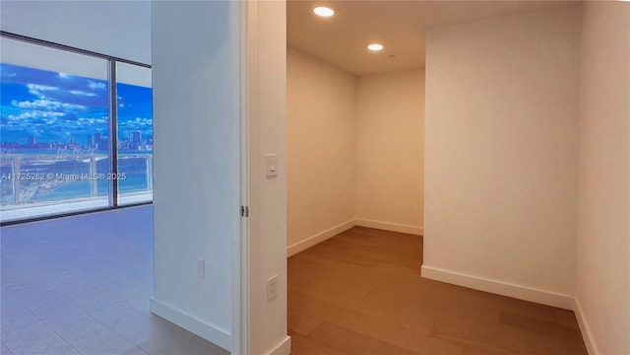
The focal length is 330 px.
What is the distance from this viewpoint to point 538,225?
2.72 meters

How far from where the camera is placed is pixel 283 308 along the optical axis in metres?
2.03

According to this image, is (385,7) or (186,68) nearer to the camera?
(186,68)

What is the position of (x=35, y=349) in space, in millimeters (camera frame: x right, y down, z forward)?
(-1658, 1020, 1988)

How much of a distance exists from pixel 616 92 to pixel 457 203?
5.27 ft

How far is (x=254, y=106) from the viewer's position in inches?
66.9

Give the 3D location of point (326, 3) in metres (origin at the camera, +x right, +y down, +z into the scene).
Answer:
(0.09, -1.35, 2.61)

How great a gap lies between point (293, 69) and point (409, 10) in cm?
152

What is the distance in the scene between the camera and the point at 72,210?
574 centimetres

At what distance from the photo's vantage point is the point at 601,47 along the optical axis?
1902 millimetres

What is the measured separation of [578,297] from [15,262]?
512 cm

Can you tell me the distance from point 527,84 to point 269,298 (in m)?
2.57

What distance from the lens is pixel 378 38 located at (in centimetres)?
342

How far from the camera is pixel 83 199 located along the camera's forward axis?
6203 mm

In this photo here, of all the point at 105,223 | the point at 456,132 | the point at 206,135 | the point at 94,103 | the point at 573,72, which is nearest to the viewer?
the point at 206,135

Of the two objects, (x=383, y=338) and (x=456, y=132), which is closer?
(x=383, y=338)

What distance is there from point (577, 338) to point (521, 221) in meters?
0.91

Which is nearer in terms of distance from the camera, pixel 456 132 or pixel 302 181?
pixel 456 132

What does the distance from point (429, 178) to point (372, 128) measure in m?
2.11

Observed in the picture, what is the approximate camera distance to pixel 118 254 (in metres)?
3.76

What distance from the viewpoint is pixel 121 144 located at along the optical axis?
634 cm

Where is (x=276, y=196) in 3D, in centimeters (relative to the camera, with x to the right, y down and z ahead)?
(-22, 11, 192)

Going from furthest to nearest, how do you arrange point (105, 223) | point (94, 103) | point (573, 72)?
point (94, 103) > point (105, 223) > point (573, 72)
